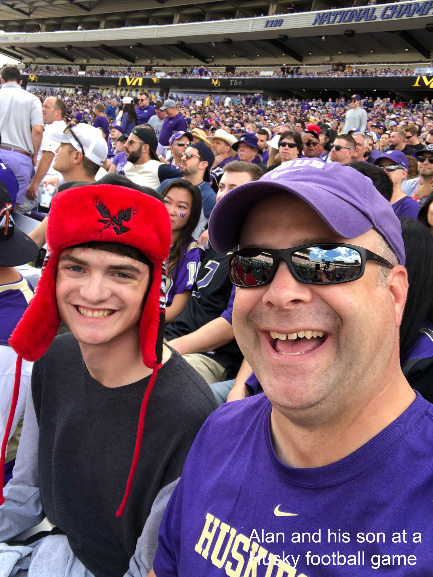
**From where this photo was taken, how far away is the red drawstring cord near (138, 441)? (Unit: mm) Use a full sentence.**
The camera sees the red drawstring cord near (138, 441) at a depth of 1073 millimeters.

**The purple baseball cap near (320, 194) is it farther from camera than point (420, 303)? True or false?**
false

**Does the red trapper hat near (99, 225) lie farther from the camera than point (211, 474)? True or false?**
true

**Find the real distance, not the image one, between point (276, 209) and the purple baseball cap near (320, 194). (Unit: mm) Use a full sentence.**
The Euclidean distance from point (276, 209) to the purple baseball cap near (320, 194) measures 69 millimeters.

